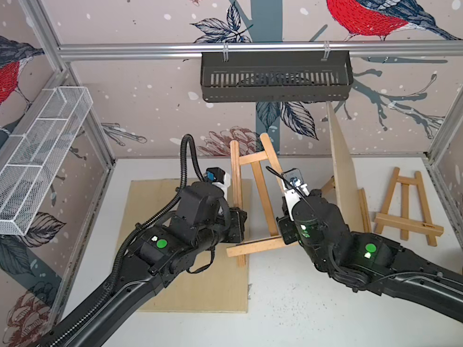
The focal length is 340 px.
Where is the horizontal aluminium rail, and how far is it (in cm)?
(326, 52), 91.7 cm
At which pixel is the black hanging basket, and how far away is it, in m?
(231, 76), 1.078 m
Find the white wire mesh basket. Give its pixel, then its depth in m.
(6, 209), 0.706 m
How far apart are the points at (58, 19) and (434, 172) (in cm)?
127.9
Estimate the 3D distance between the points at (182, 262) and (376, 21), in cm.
81.4
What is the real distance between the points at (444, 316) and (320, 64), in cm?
70.1
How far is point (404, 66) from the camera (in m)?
1.009
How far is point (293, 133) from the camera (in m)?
1.203
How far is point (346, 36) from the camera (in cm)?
95.1
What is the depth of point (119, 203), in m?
1.113
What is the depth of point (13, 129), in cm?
79.7
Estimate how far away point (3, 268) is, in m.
0.769
